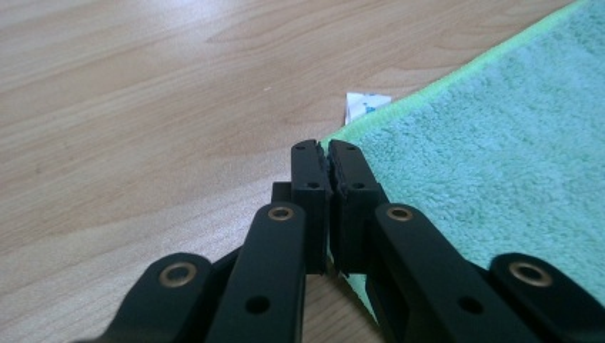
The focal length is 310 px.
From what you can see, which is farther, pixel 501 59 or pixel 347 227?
pixel 501 59

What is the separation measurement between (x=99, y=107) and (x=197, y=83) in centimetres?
4.0

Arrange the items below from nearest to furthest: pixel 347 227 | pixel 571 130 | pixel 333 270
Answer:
pixel 347 227 → pixel 333 270 → pixel 571 130

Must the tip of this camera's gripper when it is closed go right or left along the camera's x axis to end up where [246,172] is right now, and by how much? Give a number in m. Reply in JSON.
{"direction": "left", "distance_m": 0.032}

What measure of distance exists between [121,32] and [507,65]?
181 mm

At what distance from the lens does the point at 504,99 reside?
0.444 ft

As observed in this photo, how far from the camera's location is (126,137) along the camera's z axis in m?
0.12

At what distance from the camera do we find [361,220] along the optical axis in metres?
0.08

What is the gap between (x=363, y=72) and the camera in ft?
0.47

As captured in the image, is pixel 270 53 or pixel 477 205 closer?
pixel 477 205

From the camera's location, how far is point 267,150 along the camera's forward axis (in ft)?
0.40

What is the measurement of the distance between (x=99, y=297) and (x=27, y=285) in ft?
0.07

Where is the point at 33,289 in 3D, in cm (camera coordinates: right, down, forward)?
(-8.3, 3.7, 9.5)

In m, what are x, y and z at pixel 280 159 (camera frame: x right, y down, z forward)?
(-0.008, -0.005, 0.122)

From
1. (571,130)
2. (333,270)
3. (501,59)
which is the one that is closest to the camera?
(333,270)

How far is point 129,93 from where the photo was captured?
12.7 centimetres

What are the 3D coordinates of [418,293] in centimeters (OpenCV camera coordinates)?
(2.1, 2.2, 5.4)

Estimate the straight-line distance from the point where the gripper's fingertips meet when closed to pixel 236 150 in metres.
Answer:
0.04

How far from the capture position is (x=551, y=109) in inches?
5.29

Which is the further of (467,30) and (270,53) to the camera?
(467,30)

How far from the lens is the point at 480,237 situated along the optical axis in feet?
0.33

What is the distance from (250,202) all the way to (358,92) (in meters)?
0.07

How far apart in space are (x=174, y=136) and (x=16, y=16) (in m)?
0.10

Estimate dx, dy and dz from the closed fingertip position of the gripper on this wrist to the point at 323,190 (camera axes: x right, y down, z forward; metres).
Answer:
(-0.005, -0.002, -0.033)

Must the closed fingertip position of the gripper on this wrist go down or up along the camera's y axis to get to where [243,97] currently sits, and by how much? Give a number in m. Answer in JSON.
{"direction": "up", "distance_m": 0.038}

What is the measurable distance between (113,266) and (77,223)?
0.02 metres

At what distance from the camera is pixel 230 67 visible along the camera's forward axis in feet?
0.45
